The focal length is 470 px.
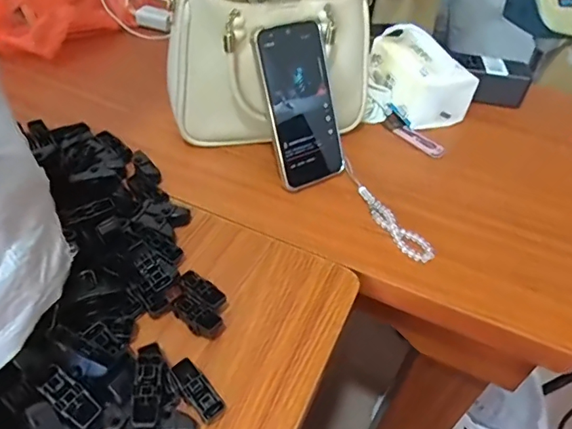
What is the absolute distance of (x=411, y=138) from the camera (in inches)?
23.79

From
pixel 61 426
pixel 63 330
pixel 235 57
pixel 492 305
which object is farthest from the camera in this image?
pixel 235 57

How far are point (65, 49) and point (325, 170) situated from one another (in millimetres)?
433

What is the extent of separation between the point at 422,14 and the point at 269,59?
1.129m

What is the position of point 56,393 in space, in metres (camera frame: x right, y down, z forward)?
(-0.151, 0.118, 0.308)

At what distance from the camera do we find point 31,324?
0.289 metres

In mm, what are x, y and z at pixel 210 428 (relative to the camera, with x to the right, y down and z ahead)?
(-54, 152, 333)

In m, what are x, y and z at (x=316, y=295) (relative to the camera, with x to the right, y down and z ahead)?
(0.027, 0.072, 0.419)

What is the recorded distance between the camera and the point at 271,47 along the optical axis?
46.8 centimetres

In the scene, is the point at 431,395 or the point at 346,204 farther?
the point at 431,395

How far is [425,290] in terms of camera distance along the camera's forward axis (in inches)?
17.11

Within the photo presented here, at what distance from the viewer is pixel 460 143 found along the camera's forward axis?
59.9cm

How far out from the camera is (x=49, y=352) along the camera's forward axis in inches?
12.67

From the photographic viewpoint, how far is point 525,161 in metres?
0.573

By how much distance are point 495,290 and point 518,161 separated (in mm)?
211

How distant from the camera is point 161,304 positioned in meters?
0.382

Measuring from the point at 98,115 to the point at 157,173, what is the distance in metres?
0.152

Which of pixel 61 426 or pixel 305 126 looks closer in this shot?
pixel 61 426

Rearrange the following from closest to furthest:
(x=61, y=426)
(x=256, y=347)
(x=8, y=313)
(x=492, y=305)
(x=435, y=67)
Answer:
(x=8, y=313), (x=61, y=426), (x=256, y=347), (x=492, y=305), (x=435, y=67)

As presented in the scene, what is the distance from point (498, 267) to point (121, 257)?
0.354 metres

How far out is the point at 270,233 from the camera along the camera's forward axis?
46.7cm

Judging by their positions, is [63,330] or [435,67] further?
[435,67]

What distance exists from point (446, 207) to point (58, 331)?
15.63 inches
